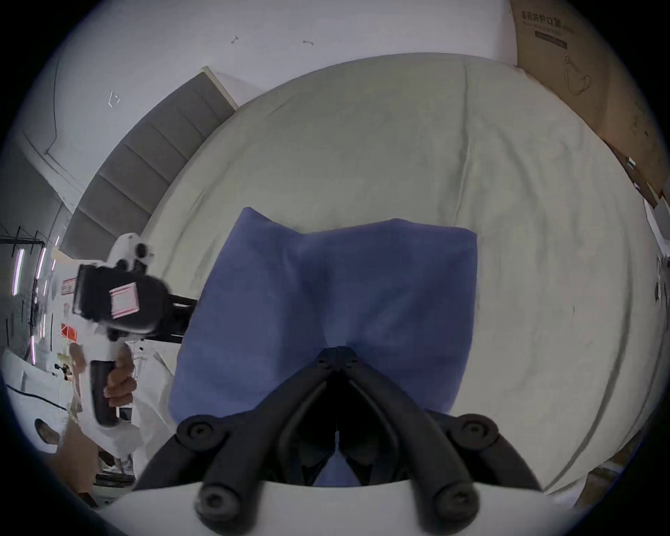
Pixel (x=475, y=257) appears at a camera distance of 12.1 centimetres.
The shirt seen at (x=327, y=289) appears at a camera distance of 15.5 centimetres.
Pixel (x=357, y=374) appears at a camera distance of 7.7 centimetres.
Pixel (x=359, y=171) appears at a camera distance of 20.1 centimetres.
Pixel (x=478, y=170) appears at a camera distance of 15.0 centimetres.
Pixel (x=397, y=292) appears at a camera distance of 13.4 centimetres.
